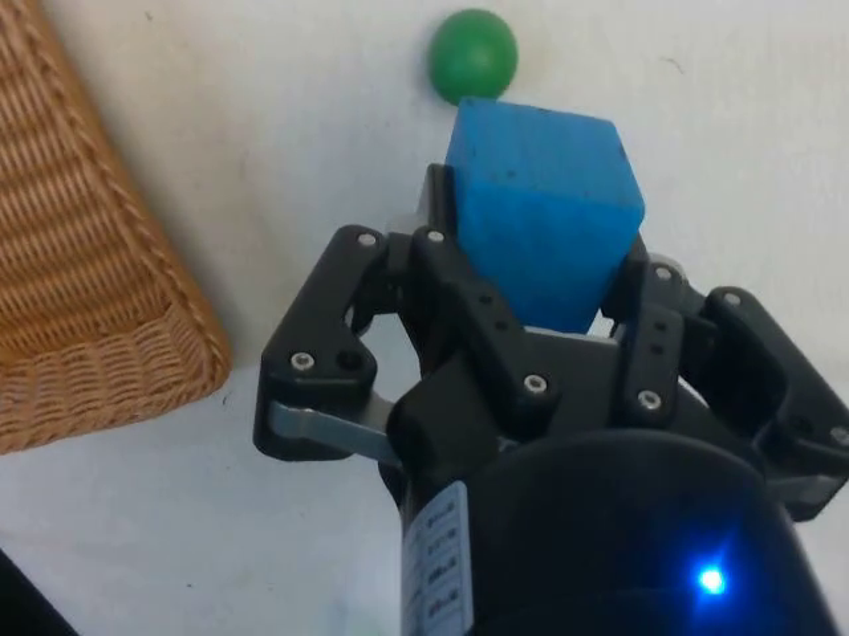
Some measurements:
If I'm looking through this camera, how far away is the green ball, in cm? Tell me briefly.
The camera sees the green ball at a depth of 36.2 cm.

